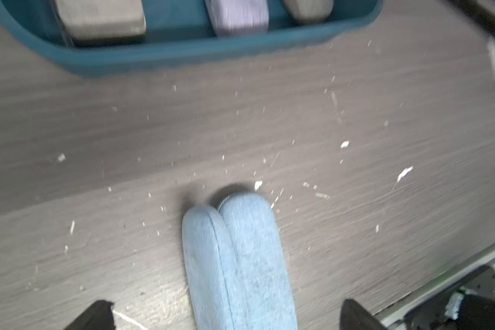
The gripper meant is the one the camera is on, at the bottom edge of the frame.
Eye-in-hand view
(1) Report the distance the narrower light blue case at [213, 308] lies ahead of the fingertips along the gripper's heading. In cm, please. Answer in JSON.
Solution: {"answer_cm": 7.7}
(2) How far off are the gripper fingertips from the flatter light blue case at [259, 281], in cm? Answer in JSON.
Solution: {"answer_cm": 15.7}
(3) What is the lateral distance, with direction, from the gripper tips to the narrower light blue case at [213, 308], in cm? Answer in JSON. Positive means left.
Solution: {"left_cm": 0.3}
